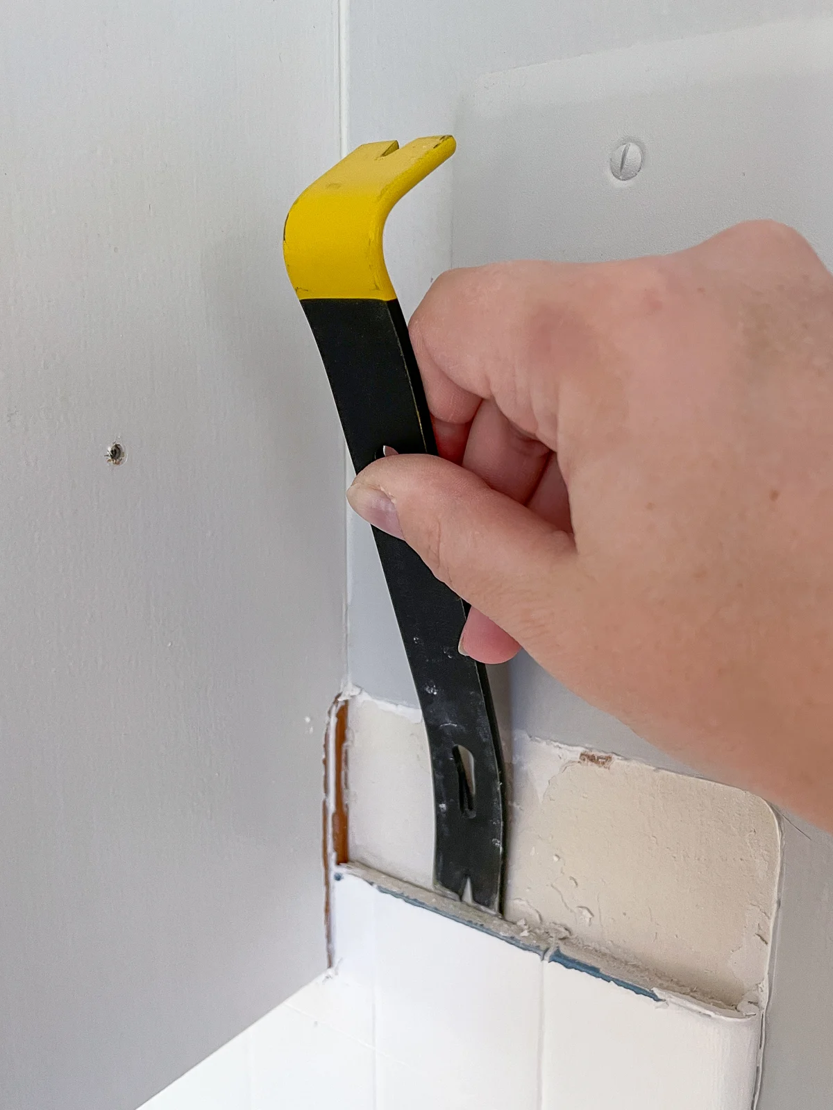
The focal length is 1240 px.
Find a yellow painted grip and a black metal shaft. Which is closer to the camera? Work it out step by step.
Yellow painted grip: at (355, 220), depth ≈ 29.8 cm
Black metal shaft: at (421, 597), depth ≈ 34.9 cm
Comparison: 29.8 < 34.9
Closer to the camera: yellow painted grip
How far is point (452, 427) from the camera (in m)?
0.326
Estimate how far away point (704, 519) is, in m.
0.250
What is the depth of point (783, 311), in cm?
25.7
